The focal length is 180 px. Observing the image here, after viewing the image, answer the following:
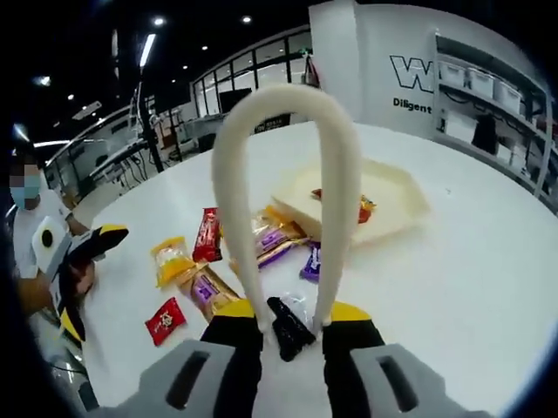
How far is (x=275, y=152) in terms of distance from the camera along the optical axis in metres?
0.47

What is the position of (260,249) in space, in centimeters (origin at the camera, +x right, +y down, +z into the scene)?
(-2.8, 3.0, 17.5)

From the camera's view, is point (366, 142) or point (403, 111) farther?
point (403, 111)

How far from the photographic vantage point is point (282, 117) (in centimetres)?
205.3

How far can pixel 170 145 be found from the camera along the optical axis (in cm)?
390.5

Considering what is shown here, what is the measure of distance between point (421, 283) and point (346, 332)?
0.409 feet

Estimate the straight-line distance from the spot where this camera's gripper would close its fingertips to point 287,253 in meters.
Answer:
0.06

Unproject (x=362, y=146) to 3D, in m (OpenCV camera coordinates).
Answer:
(0.217, -0.213, 0.488)

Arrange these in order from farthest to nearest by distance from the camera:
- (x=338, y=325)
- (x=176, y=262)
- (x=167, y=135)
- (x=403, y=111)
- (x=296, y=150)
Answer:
(x=167, y=135) → (x=403, y=111) → (x=296, y=150) → (x=176, y=262) → (x=338, y=325)

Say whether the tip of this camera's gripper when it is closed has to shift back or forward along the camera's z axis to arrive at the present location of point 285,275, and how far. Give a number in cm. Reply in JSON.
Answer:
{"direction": "forward", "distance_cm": 4.0}

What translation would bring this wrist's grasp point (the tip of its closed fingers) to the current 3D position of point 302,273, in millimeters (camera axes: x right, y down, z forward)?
(0, -6, 32)

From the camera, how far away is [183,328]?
0.400 feet

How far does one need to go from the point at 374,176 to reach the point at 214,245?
0.27 m

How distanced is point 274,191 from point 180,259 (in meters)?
0.18

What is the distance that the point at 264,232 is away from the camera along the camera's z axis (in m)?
0.20

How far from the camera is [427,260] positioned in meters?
0.16

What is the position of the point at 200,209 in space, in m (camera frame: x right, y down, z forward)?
(-0.146, -0.014, 0.276)

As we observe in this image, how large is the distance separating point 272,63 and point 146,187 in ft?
12.66

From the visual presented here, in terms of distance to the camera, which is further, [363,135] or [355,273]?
[363,135]

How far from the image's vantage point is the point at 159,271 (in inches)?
6.27

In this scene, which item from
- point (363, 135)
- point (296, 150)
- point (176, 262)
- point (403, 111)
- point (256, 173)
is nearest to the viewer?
point (176, 262)

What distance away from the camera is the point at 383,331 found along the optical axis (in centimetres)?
11.1

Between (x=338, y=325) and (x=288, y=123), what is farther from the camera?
(x=288, y=123)

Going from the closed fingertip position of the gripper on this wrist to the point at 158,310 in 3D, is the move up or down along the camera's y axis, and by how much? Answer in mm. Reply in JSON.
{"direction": "down", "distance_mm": 39}

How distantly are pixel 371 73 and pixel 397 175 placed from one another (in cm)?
246.0

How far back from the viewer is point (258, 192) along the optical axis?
0.30m

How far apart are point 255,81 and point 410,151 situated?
13.515 ft
